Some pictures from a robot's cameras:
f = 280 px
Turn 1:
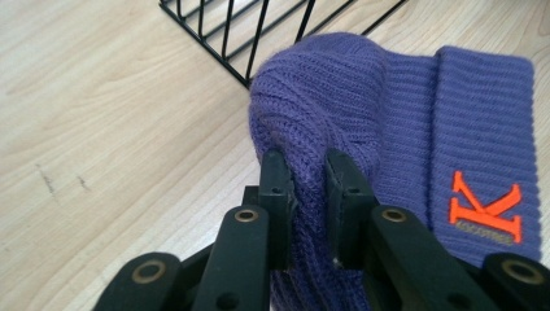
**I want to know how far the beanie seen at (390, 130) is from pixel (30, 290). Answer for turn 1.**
10.4 inches

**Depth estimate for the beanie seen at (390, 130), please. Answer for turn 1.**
7.6 inches

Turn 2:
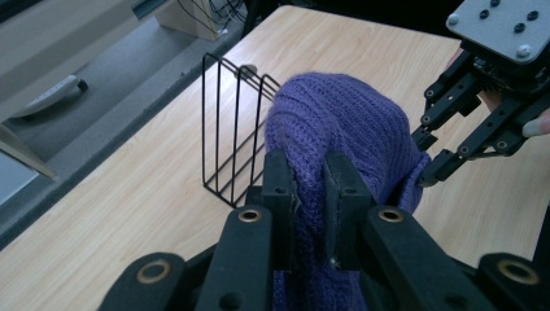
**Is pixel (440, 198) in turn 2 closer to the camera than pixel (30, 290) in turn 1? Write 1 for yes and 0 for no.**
0

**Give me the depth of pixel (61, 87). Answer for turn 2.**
61.7 inches

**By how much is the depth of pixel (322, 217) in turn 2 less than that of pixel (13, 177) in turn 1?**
4.7 inches

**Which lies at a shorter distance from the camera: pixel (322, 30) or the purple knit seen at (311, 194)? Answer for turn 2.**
The purple knit seen at (311, 194)

